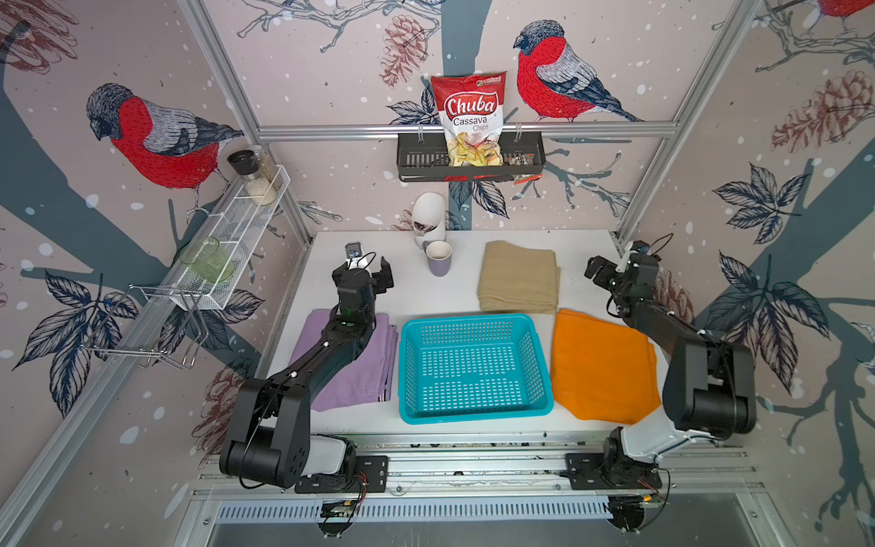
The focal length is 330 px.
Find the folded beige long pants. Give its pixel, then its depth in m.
(513, 279), 1.082 m
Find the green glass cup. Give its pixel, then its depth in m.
(210, 261), 0.677 m
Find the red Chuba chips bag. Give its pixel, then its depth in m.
(470, 107), 0.815 m
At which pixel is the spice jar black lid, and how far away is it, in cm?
(244, 162), 80.1 cm
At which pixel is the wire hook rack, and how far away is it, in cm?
(169, 323), 68.8 cm
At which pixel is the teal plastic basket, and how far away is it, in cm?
(469, 367), 91.2 cm
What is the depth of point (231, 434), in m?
0.432
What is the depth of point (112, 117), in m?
0.579
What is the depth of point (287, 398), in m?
0.438
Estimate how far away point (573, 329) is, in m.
0.986
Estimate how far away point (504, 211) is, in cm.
122.8
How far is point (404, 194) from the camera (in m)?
1.141
